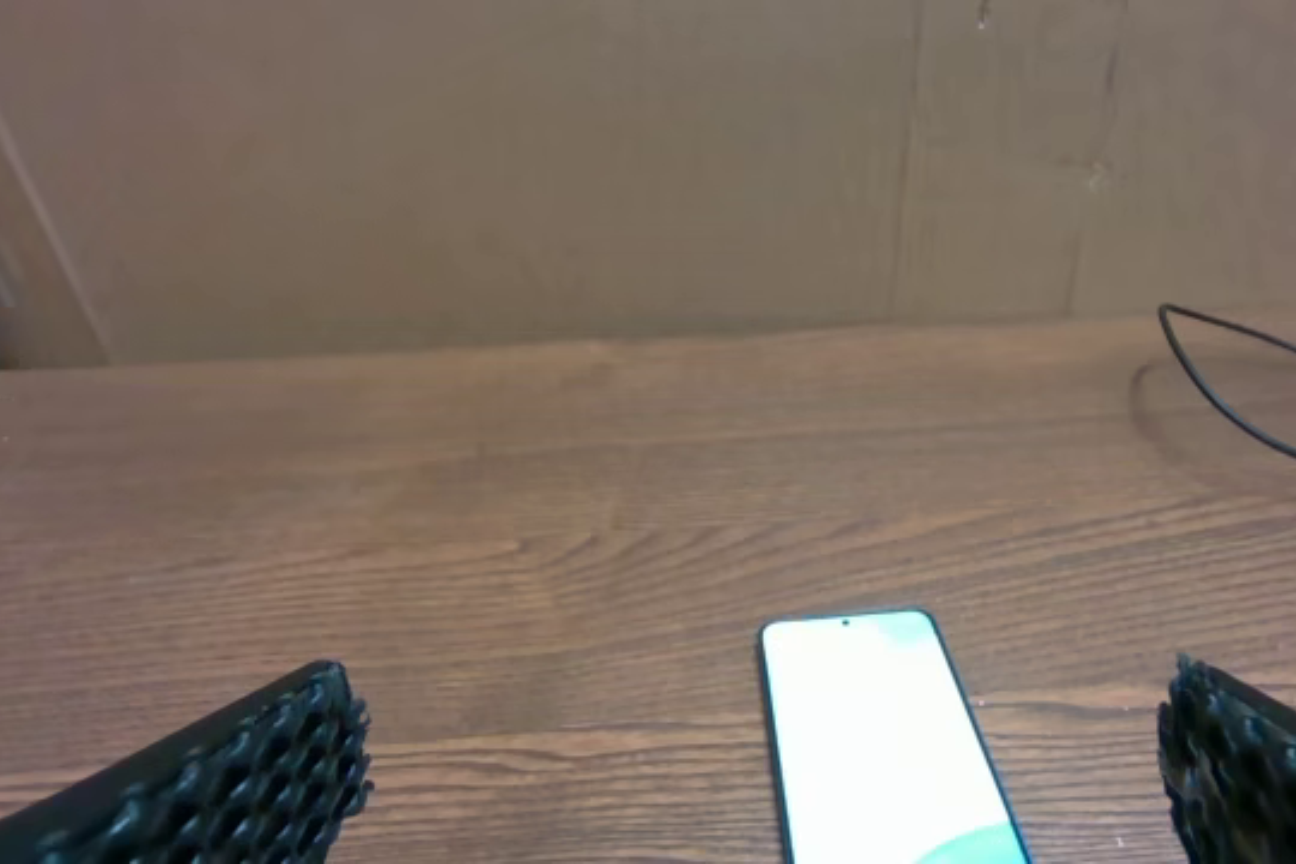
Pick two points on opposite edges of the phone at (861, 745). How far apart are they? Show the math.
True size ≈ 7.5 cm
Edge pixels: (772, 754), (980, 734)
Apparent size = √((980 − 772)² + (754 − 734)²) = 209 px
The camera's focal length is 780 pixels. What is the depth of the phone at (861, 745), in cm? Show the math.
Distance = focal length × true size ÷ apparent size = 780 × 7.5 ÷ 209 = 28.0 cm
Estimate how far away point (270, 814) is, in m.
0.073
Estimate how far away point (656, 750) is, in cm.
28.7
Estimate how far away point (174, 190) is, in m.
0.563
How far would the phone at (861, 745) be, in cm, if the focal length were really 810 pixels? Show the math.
Distance = focal length × true size ÷ apparent size = 810 × 7.5 ÷ 209 = 29.1 cm
